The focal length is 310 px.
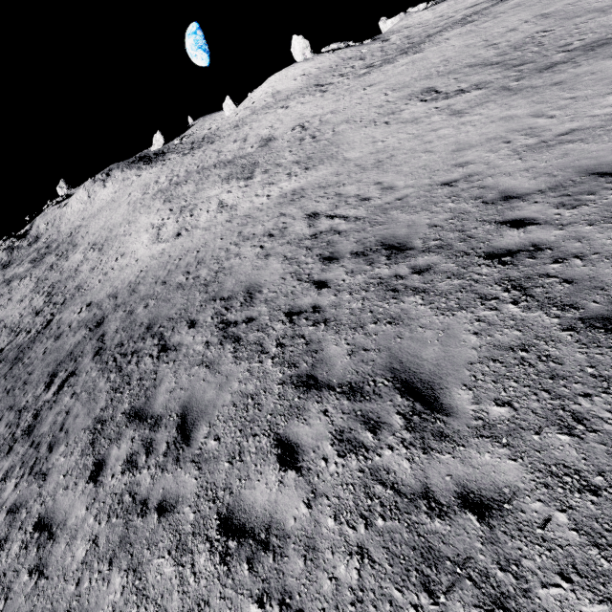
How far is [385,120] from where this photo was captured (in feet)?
51.4

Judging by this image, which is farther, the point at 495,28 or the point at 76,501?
the point at 495,28

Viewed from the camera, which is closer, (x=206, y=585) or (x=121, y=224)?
(x=206, y=585)

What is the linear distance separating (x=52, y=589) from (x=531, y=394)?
670 centimetres

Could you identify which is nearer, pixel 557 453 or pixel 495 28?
pixel 557 453

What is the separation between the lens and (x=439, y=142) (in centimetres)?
1096

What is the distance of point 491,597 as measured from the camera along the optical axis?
239 cm

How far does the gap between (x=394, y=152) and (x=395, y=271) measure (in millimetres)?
8276

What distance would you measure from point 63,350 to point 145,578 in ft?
38.3

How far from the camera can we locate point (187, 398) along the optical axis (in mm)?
6211

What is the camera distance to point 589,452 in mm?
2781

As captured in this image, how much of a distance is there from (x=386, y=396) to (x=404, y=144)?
1179 cm

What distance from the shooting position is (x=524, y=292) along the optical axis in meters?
4.50

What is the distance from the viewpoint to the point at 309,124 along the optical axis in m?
22.6

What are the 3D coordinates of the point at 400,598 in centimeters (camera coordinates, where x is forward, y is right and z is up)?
(261, 80, -249)

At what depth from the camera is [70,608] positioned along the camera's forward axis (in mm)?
3875

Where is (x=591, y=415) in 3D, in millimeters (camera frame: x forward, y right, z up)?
(2990, 2789, -1070)

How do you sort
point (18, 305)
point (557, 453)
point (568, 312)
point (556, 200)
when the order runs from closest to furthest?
1. point (557, 453)
2. point (568, 312)
3. point (556, 200)
4. point (18, 305)

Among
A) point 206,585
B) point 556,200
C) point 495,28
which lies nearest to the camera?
point 206,585

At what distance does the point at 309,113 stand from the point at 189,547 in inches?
1135

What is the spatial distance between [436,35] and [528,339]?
30220mm

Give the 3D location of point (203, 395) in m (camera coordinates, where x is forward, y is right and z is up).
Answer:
(6.06, -2.04, -1.77)

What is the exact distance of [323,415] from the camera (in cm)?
441
